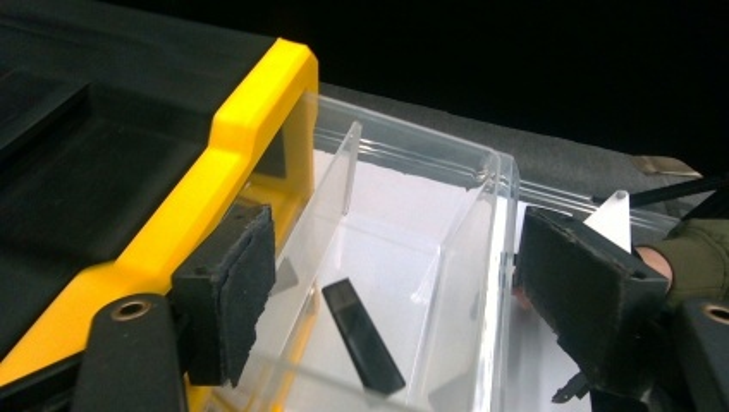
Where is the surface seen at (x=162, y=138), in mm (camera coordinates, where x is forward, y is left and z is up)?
(139, 76, 26)

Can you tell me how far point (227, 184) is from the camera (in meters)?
0.131

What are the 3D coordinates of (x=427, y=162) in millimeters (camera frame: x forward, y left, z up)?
(195, -33, 23)

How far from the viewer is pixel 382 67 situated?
53.79 inches

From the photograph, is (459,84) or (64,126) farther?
(459,84)

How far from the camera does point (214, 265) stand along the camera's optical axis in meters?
0.069

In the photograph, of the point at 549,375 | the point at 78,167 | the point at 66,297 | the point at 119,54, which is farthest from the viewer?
the point at 549,375

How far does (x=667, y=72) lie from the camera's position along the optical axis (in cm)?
124.0

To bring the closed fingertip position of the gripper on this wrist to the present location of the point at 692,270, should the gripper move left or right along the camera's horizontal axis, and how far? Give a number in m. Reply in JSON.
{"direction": "right", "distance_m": 0.307}

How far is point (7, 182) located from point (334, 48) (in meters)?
1.333

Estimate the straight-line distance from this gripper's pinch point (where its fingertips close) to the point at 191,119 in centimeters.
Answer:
8.9

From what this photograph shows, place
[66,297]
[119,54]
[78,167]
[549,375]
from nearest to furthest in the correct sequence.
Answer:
[66,297], [78,167], [119,54], [549,375]

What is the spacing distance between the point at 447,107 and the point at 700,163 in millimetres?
1076

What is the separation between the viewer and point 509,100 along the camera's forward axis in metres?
1.410

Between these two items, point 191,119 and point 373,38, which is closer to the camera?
point 191,119

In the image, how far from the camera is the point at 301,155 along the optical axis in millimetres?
214

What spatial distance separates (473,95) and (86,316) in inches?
58.15

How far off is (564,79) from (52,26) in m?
1.472

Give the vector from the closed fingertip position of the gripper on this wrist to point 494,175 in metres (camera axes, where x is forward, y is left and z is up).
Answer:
(0.063, -0.052, 0.022)

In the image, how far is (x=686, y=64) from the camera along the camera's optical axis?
3.978ft

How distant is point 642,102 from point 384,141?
155.5 cm

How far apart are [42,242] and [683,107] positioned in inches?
70.22

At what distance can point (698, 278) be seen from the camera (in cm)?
35.7

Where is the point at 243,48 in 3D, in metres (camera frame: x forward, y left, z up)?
(0.170, 0.056, 0.072)

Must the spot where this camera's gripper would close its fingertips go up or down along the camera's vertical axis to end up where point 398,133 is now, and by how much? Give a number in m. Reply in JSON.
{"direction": "up", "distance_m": 0.044}

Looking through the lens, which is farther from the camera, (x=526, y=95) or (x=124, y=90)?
(x=526, y=95)

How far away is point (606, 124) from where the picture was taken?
1434 mm
